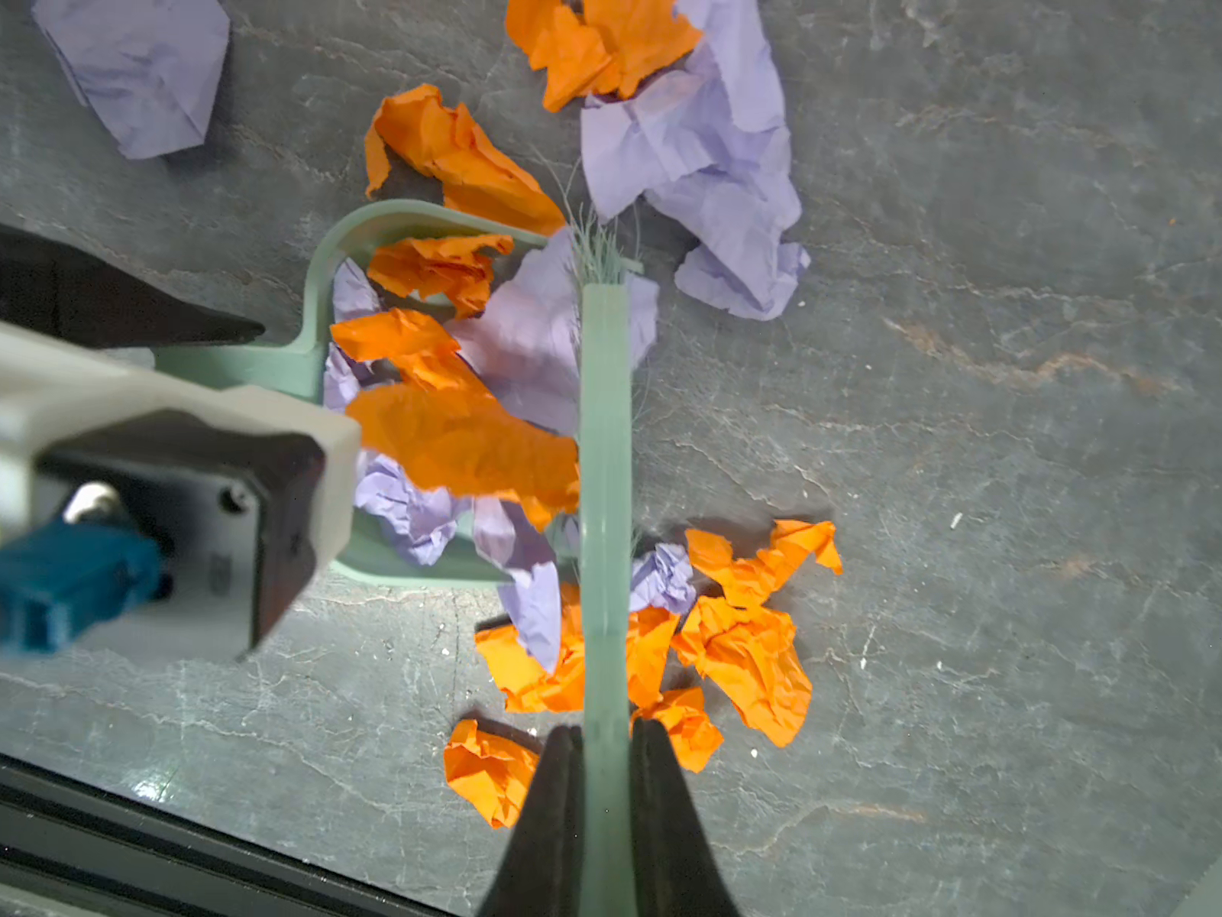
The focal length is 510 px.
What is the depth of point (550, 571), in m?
0.208
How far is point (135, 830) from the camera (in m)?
0.252
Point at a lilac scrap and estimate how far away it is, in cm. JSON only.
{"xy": [693, 144], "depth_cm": 19.5}
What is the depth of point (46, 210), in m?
0.197
